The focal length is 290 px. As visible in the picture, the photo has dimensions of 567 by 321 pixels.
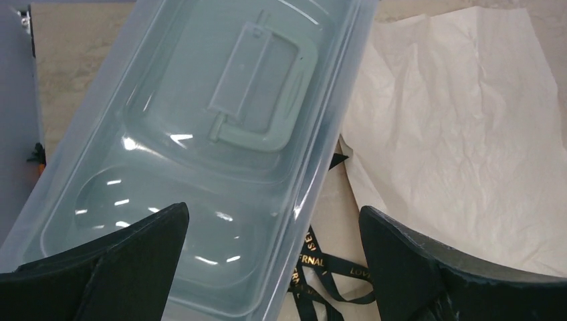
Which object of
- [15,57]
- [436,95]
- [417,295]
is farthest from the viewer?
[436,95]

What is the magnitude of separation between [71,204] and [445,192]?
0.532 meters

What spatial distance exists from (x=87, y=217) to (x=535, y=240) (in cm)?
70.1

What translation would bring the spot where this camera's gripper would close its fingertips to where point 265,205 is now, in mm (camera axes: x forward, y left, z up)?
(80, 10, -10)

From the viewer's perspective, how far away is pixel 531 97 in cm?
58.7

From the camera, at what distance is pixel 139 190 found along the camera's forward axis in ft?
0.679

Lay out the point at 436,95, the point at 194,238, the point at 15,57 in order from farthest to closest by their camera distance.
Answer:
the point at 436,95 > the point at 15,57 > the point at 194,238

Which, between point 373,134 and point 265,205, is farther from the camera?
point 373,134

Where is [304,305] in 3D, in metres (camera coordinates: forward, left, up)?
(0.423, -0.026, -0.212)

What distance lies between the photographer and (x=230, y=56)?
234 millimetres

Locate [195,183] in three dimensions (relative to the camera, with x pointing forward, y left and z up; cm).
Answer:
(21.4, 6.8, -1.6)

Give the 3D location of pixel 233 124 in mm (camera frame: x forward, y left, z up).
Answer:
(226, 42, 29)

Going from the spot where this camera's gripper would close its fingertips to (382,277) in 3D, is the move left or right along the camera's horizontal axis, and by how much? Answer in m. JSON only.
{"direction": "right", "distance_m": 0.044}

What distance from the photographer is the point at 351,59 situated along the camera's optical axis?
26.7 centimetres

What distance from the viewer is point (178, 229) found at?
13.3 cm

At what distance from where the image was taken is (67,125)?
39.2cm

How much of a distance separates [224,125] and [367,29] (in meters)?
0.171

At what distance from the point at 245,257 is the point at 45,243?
0.444 ft

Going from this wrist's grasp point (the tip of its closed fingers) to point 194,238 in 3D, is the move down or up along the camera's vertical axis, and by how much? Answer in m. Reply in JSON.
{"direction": "down", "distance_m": 0.032}

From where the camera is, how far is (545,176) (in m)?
0.564

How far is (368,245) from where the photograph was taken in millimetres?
129

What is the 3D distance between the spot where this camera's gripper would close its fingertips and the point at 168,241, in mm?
51

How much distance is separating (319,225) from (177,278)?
0.900 feet

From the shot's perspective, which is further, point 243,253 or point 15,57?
point 15,57

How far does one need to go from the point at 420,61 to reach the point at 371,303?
1.399 feet

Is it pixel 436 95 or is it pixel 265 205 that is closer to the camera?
pixel 265 205

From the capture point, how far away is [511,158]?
0.551m
